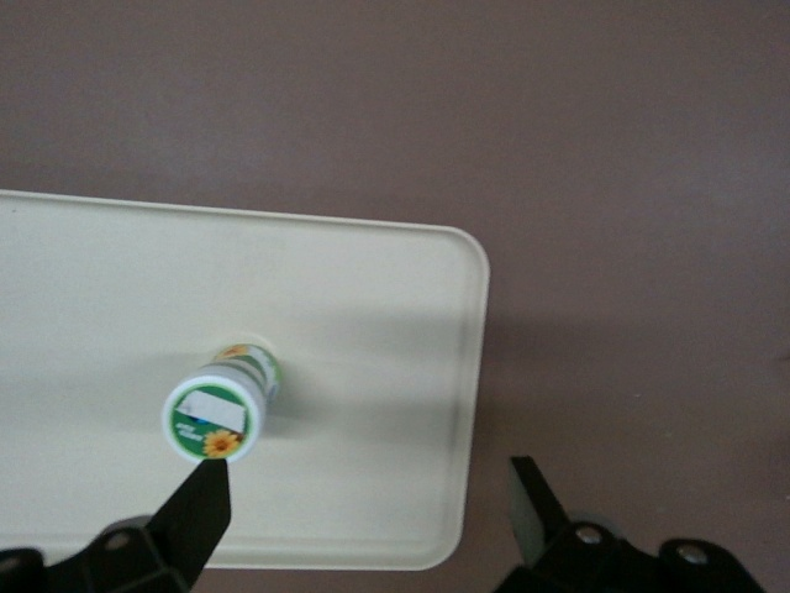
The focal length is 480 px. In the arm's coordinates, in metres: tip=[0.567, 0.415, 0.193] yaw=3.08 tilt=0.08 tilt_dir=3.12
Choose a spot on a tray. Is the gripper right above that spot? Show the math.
Tray: at (372, 310)
Spot straight below the gripper: (366, 335)
Offset right in the picture ≈ 0.006 m
Offset up in the picture ≈ 0.018 m
Picture right, in the arm's axes = (cos(yaw), sin(yaw)) = (cos(3.08), sin(3.08)) = (-0.998, 0.062)
Picture up, in the arm's axes = (-sin(yaw), cos(yaw)) = (-0.062, -0.998)
Move = offset right × picture right + offset up × picture up = 0.006 × (-0.998, 0.062) + 0.018 × (-0.062, -0.998) = (-0.007, -0.018) m
Target = tip + move = (0.567, 0.415) + (-0.007, -0.018) = (0.560, 0.397) m
Length of the move = √((-0.007)² + (-0.018)²) = 0.019 m
Lined up (within 0.02 m)? 0.019 < 0.02, so yes
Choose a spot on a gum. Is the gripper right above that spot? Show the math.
Gum: at (212, 421)
Spot straight below the gripper: (366, 335)
Offset right in the picture ≈ -0.084 m
Offset up in the picture ≈ -0.024 m
Picture right, in the arm's axes = (cos(yaw), sin(yaw)) = (cos(3.08), sin(3.08)) = (-0.998, 0.062)
Picture up, in the arm's axes = (-sin(yaw), cos(yaw)) = (-0.062, -0.998)
Move = offset right × picture right + offset up × picture up = -0.084 × (-0.998, 0.062) + (-0.024) × (-0.062, -0.998) = (0.085, 0.019) m
Target = tip + move = (0.567, 0.415) + (0.085, 0.019) = (0.652, 0.434) m
Length of the move = √(0.085² + 0.019²) = 0.087 m
Lined up (within 0.02 m)? 0.087 ≥ 0.02, so no
